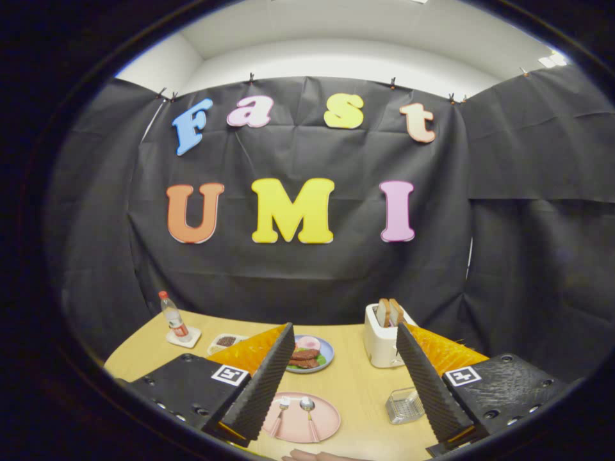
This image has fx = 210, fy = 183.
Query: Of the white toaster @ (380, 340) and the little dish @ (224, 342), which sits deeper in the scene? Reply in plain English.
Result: From the camera's viewpoint, the farther of the white toaster @ (380, 340) and the little dish @ (224, 342) is the little dish.
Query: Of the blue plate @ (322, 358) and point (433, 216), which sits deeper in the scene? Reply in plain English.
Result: From the camera's viewpoint, the farther of the blue plate @ (322, 358) and point (433, 216) is point (433, 216).
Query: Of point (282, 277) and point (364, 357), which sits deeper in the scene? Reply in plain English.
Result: From the camera's viewpoint, the farther of point (282, 277) and point (364, 357) is point (282, 277).
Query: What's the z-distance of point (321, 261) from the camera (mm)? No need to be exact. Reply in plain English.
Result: From the viewpoint of this photo, point (321, 261) is 840 mm away.
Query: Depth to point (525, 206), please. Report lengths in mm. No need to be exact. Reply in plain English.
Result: From the lens, point (525, 206) is about 430 mm away.
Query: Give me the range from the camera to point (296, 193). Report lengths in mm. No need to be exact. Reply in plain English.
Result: From where the picture was taken, point (296, 193) is about 825 mm away.
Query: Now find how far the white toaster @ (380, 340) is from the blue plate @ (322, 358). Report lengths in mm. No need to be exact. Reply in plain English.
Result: In the real scene, the blue plate @ (322, 358) and the white toaster @ (380, 340) are separated by 213 mm, point to point.
